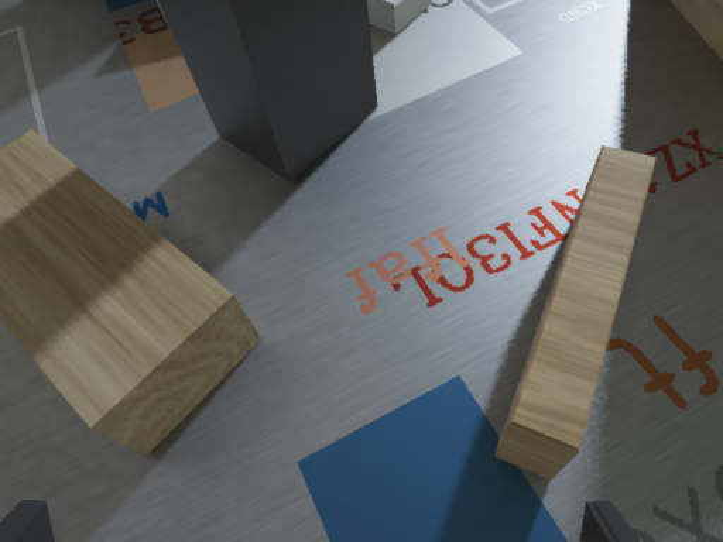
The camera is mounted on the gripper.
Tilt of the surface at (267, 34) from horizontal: 90°
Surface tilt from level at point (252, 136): 90°
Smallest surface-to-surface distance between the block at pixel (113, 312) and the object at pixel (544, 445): 89 mm
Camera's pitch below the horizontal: 57°
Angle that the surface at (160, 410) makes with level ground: 90°
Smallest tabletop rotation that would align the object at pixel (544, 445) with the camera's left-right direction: 64°
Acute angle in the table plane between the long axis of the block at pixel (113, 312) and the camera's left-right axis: 41°
